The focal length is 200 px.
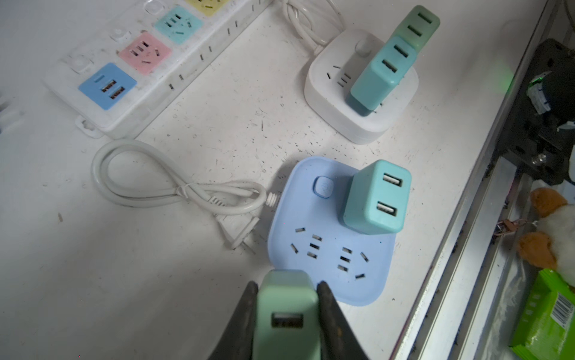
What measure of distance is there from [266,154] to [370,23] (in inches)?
8.59

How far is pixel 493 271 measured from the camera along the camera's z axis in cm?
19.5

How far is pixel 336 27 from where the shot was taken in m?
0.255

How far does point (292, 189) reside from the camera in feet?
0.544

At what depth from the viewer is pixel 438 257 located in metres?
0.195

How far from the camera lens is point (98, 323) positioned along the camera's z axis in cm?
15.4

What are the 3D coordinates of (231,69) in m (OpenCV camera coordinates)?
(-0.060, -0.109, 0.224)

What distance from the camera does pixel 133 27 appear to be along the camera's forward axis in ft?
0.623

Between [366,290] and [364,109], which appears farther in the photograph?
[364,109]

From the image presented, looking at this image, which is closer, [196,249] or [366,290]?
[366,290]

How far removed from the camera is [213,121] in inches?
8.11

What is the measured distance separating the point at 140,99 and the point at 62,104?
94 millimetres

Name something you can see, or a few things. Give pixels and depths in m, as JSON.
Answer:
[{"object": "teal plug", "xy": [375, 199], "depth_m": 0.123}, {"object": "light green plug", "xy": [287, 307], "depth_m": 0.080}, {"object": "blue square socket", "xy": [330, 249], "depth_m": 0.155}]

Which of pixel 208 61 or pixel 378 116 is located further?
pixel 208 61

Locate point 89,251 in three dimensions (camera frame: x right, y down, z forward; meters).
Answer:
(-0.162, 0.059, 0.166)

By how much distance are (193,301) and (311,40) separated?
26.9 centimetres

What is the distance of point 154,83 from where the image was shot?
0.178 m

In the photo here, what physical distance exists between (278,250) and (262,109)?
0.135 meters
